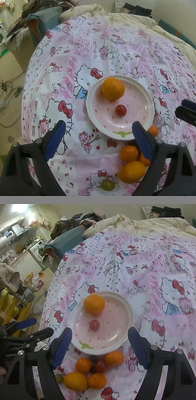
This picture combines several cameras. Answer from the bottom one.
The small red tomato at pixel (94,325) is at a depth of 26 centimeters.
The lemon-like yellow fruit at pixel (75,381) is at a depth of 16 centimeters.
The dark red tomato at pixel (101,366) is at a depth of 19 centimeters.
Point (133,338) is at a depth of 9 centimeters.
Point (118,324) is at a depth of 26 centimeters.
